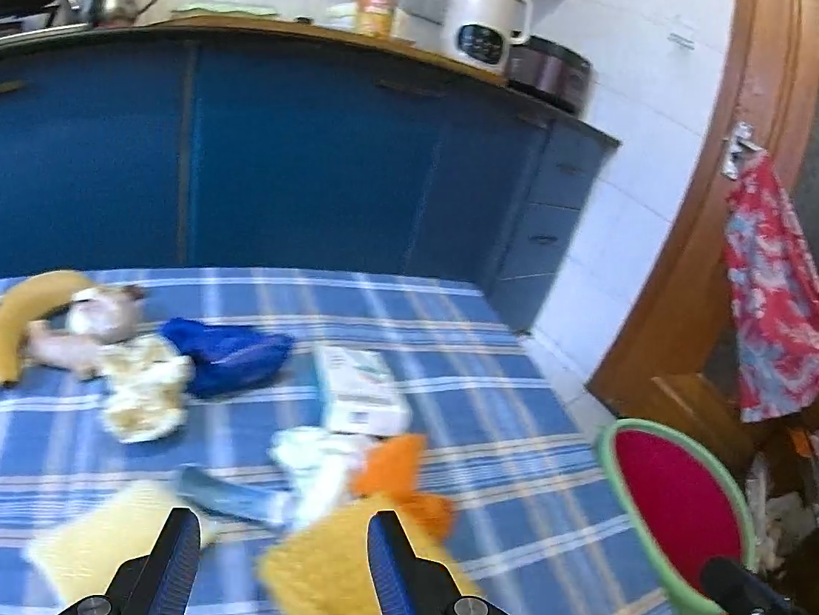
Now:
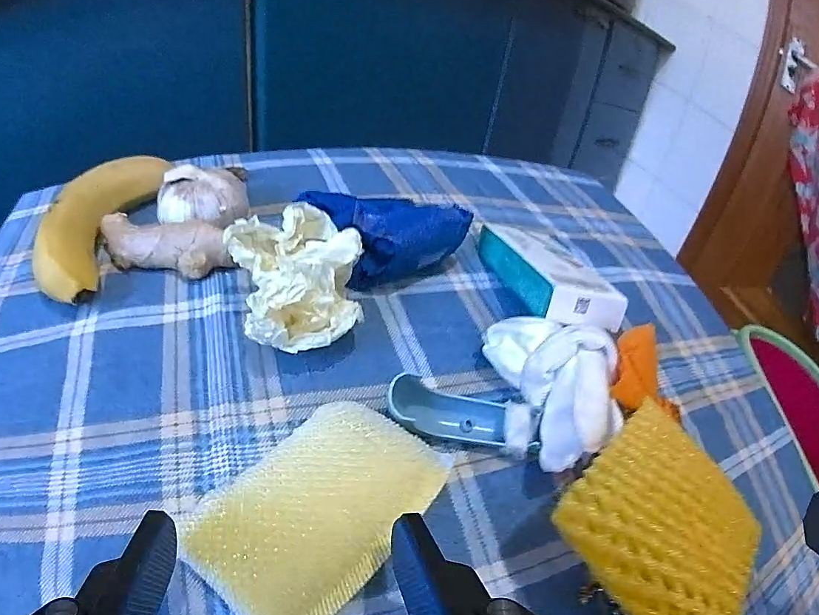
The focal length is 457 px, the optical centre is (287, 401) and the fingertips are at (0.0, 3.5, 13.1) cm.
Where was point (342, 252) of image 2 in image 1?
[166, 376]
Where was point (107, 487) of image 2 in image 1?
[2, 517]
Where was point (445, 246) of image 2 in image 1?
[266, 366]
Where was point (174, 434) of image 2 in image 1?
[47, 489]
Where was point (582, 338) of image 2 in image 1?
[332, 445]
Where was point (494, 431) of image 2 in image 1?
[263, 510]
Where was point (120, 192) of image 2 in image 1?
[45, 302]
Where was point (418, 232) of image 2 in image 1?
[241, 356]
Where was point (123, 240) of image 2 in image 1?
[38, 343]
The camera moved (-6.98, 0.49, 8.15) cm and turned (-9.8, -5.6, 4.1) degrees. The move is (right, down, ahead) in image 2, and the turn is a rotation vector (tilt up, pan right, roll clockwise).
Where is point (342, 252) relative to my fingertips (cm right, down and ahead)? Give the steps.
Same point in image 1: (166, 376)
Lens distortion: small
With the camera's turn undone = (166, 376) rotated by (9.8, 5.6, -4.1) degrees = (206, 305)
Shift in x = 206 - 342 = -136 px
Pixels from centre = 206 - 287 = -81 px
Depth = (focal length * move right - pixels from centre * move ahead) / shift = (457 * (-6.98) - (-81) * 8.15) / (-136) = (-3189.86 - (-660.15)) / (-136) = -2529.71 / (-136) = 18.6 cm
Right of the camera ~ 2.3 cm
Down from the camera ~ -6.3 cm
Offset = (right, down, depth) - fingertips = (2.3, -6.3, 18.6) - (0.0, 3.5, 13.1) = (2.3, -9.8, 5.5) cm
Is that point where the fingertips would close? no
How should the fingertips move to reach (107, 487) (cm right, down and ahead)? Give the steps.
Same point in image 1: (2, 517)
Lens distortion: too large to triangulate
Estimated depth ~ 16.3 cm
Right of the camera ~ -6.9 cm
Down from the camera ~ 3.3 cm
Offset = (right, down, depth) - fingertips = (-6.9, 3.3, 16.3) - (0.0, 3.5, 13.1) = (-6.9, -0.2, 3.2) cm
Is that point where the fingertips would close? no
